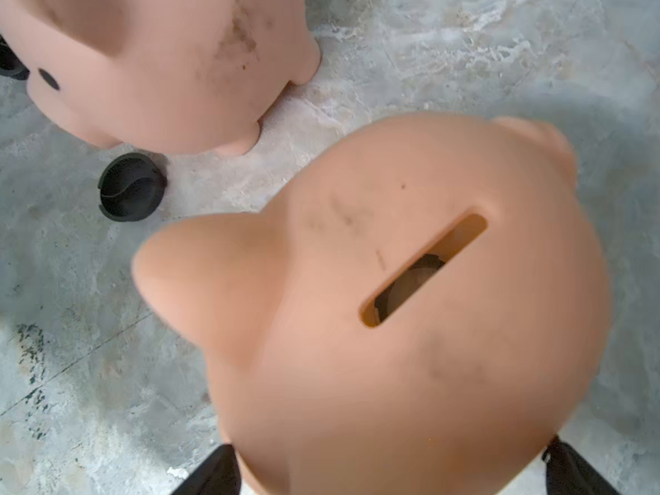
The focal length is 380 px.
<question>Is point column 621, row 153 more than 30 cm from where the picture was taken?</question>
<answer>No.</answer>
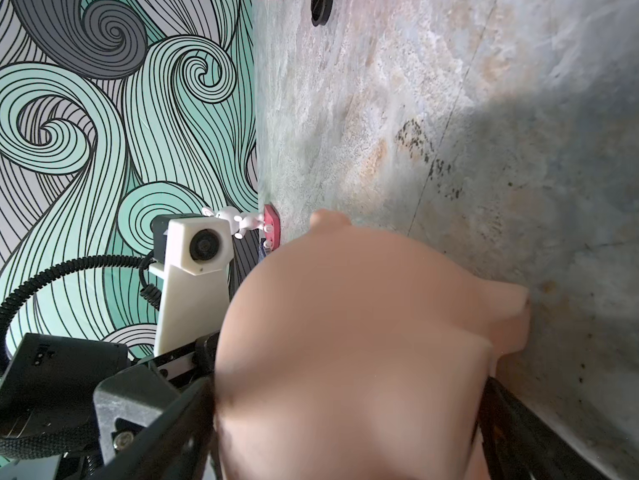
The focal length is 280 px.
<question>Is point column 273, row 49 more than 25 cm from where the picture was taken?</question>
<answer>Yes.</answer>
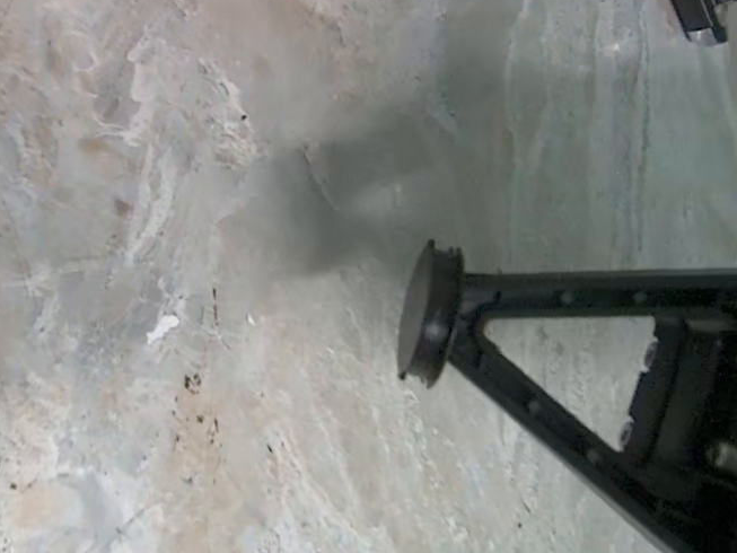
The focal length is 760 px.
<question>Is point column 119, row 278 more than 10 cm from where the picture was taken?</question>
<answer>Yes.</answer>
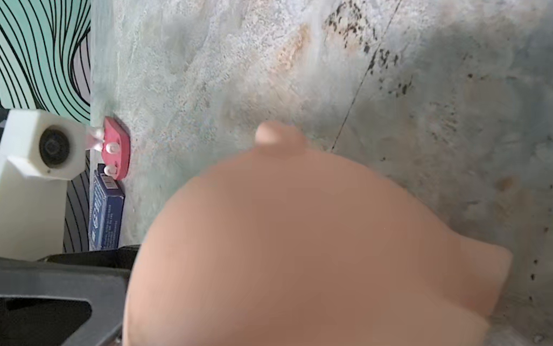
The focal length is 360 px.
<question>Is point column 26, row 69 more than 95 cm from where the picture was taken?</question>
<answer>No.</answer>
